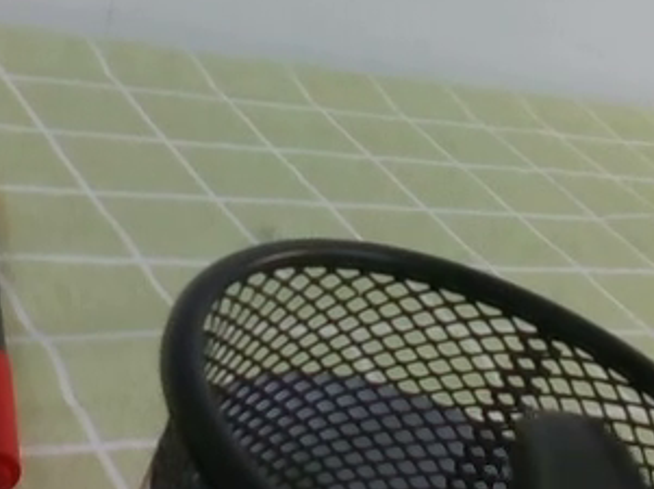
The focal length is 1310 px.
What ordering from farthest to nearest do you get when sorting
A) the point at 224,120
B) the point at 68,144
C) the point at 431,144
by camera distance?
the point at 431,144 → the point at 224,120 → the point at 68,144

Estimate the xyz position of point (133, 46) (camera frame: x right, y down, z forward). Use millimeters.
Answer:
(-80, -82, 540)

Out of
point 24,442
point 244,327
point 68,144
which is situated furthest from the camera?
point 68,144

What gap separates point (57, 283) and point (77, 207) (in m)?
0.048

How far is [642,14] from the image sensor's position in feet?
2.258

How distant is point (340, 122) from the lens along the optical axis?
546 millimetres

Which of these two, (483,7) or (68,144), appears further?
(483,7)

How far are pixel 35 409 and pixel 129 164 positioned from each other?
0.149 meters

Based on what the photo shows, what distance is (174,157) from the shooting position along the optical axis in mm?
461

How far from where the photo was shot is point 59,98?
1.543 feet

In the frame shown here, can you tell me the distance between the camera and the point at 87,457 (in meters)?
0.302

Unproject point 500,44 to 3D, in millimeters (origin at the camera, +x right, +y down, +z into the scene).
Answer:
(85, -98, 652)

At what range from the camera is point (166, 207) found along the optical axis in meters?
0.426

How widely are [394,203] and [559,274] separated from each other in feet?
0.215

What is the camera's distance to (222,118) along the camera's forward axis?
50.7cm

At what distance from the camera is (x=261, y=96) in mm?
540

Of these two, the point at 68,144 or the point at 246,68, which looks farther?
the point at 246,68

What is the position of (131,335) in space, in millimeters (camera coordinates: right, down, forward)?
(-53, 25, 353)

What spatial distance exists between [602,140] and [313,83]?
6.28 inches

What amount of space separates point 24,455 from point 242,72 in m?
0.291

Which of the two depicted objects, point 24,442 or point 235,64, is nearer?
point 24,442

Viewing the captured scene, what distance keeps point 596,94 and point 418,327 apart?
1.682ft

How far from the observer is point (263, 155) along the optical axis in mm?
490
